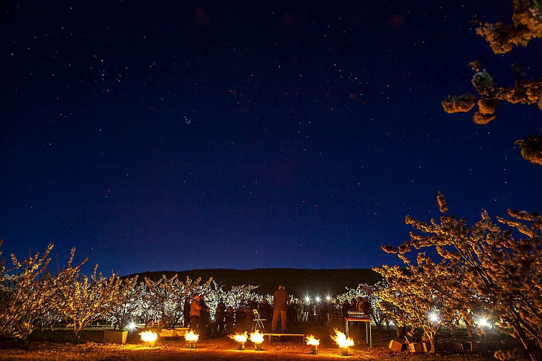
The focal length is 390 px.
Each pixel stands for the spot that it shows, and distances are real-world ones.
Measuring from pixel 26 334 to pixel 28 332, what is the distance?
51 cm

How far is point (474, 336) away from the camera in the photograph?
1742 centimetres

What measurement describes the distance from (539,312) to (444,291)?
294 cm

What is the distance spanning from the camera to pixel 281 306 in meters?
16.5

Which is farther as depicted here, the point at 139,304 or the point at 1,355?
the point at 139,304

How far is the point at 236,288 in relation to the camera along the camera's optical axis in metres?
40.6

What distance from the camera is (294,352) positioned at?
12336 millimetres

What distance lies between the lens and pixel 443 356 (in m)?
11.2

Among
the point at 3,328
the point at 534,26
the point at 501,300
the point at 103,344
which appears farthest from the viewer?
the point at 103,344

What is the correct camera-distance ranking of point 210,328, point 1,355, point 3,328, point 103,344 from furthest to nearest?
point 210,328 → point 103,344 → point 3,328 → point 1,355

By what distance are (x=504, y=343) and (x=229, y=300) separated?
25470 mm

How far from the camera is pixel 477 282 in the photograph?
8.83m

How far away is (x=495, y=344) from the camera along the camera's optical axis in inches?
543

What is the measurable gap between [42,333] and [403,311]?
628 inches

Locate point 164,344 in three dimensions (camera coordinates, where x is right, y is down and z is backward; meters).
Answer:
(-3.77, 5.84, -13.88)

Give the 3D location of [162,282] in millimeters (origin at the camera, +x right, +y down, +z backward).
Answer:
(-20035, 18796, -72000)

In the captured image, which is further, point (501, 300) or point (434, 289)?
point (434, 289)

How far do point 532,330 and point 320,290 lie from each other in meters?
64.3

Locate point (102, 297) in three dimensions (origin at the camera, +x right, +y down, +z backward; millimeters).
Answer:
(-6127, 4285, -14234)

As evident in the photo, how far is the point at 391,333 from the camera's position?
21.1m

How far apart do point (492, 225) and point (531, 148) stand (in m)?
6.83

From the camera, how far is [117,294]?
607 inches
